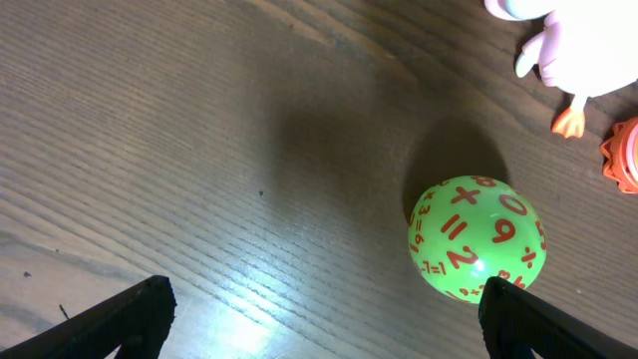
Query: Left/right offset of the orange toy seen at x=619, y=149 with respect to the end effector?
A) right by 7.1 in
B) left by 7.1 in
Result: A
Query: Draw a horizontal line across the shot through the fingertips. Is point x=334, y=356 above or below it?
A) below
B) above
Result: A
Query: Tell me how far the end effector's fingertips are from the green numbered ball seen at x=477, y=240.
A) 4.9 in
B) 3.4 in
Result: B
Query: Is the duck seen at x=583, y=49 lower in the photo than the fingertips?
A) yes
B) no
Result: B
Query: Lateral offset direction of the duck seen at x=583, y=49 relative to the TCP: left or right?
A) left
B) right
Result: B
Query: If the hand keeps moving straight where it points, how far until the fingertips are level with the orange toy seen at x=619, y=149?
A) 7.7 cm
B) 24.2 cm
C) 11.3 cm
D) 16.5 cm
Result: C
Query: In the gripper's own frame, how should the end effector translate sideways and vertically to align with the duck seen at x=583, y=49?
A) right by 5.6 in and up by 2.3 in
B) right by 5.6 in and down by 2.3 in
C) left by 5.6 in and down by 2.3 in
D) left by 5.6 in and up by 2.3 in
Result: A
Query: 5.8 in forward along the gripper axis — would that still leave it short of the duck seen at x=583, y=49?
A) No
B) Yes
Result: A
